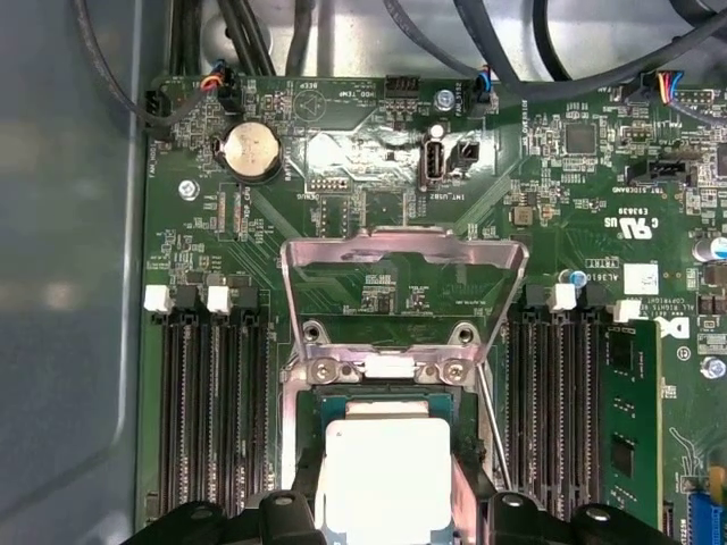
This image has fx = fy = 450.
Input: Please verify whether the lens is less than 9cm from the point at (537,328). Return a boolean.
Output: false
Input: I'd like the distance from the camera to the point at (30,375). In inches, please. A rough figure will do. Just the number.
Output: 4
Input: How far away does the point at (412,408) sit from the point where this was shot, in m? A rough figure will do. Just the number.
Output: 0.15
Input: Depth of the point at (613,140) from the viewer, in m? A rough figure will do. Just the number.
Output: 0.17
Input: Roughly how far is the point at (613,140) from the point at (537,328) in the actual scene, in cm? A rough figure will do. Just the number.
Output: 8
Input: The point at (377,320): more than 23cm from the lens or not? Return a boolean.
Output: false
